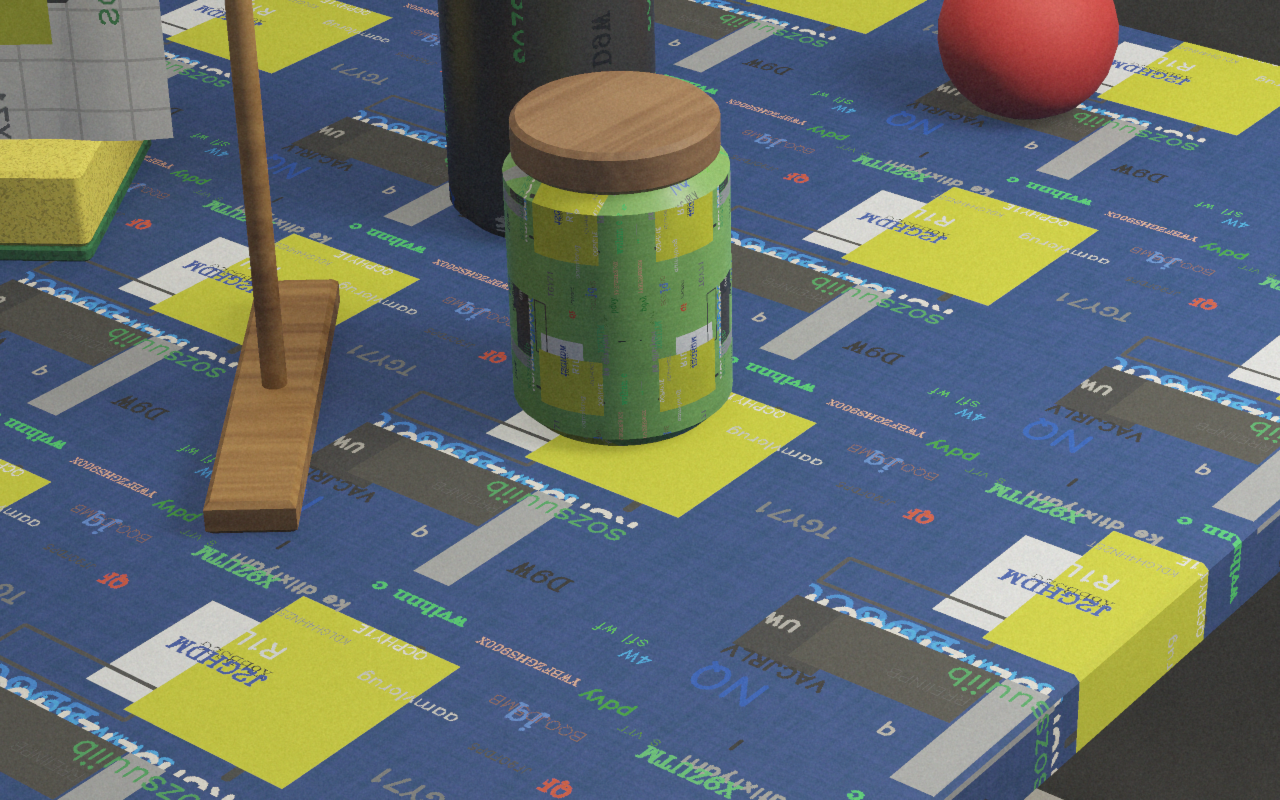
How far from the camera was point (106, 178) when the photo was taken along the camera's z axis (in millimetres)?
1196

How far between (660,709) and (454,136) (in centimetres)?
33.7

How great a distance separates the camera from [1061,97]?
48.84 inches

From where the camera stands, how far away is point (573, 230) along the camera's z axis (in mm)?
1001

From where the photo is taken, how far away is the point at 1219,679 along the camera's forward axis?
6.082 ft

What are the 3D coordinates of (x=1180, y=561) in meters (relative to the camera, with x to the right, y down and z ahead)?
(0.170, 0.051, 0.973)

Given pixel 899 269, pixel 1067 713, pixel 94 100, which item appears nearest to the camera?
pixel 1067 713

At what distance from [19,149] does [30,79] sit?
0.620 feet

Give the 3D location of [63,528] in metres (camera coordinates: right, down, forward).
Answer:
(-0.188, 0.042, 1.007)

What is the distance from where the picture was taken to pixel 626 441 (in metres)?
1.04

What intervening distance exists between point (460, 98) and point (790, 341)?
163 millimetres

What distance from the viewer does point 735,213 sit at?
3.933 feet

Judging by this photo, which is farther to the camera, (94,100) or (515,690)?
(94,100)

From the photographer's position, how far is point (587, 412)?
103.3cm

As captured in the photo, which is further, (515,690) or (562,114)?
(562,114)

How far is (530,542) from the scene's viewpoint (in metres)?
0.99

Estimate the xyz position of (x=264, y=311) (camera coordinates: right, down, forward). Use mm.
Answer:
(-127, -30, 1046)

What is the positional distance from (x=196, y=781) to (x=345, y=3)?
588mm

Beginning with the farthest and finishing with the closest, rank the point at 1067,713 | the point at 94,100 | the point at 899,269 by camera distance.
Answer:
1. the point at 899,269
2. the point at 94,100
3. the point at 1067,713

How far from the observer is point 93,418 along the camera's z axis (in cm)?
107.1

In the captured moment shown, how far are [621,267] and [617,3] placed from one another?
0.17 meters

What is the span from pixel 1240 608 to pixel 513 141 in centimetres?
92.4
